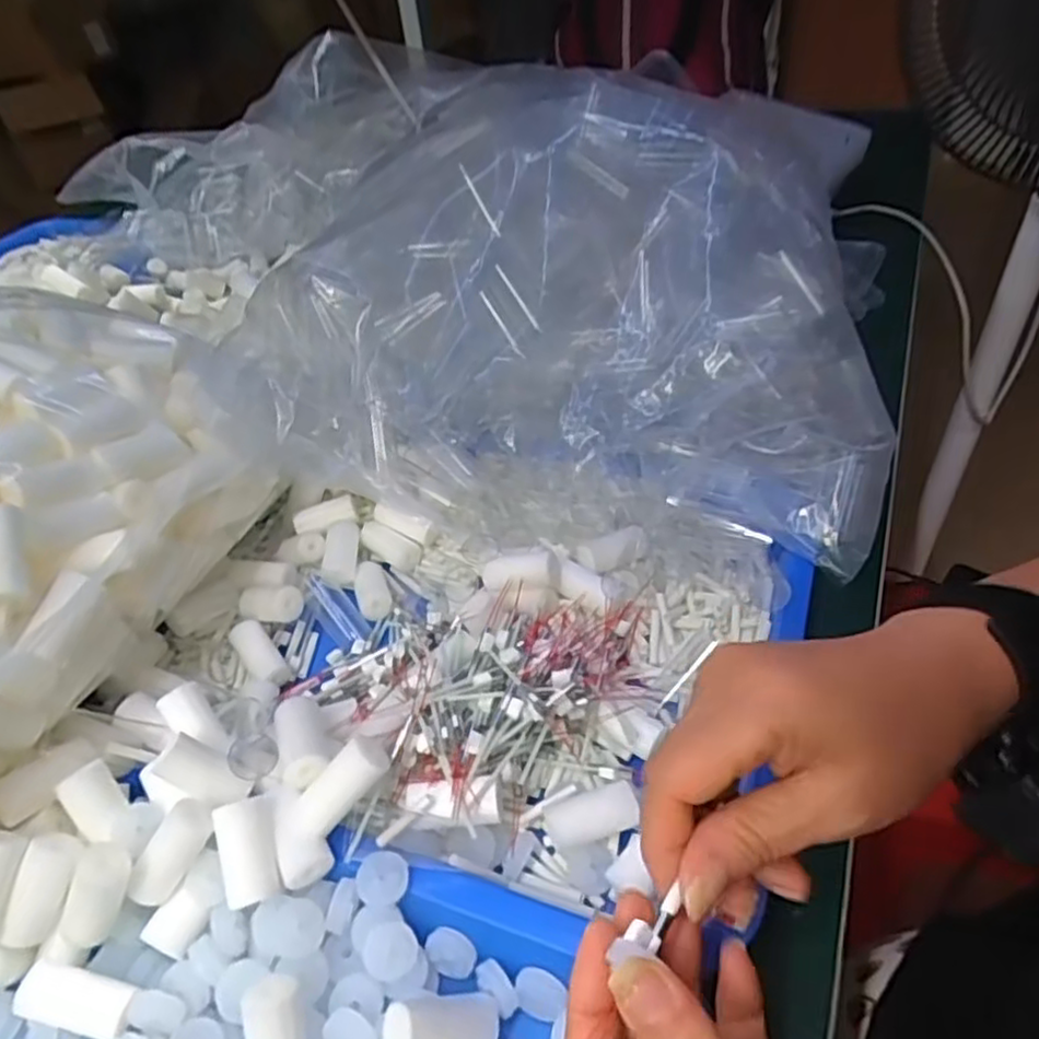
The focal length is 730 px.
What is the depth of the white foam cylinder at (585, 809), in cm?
32.8
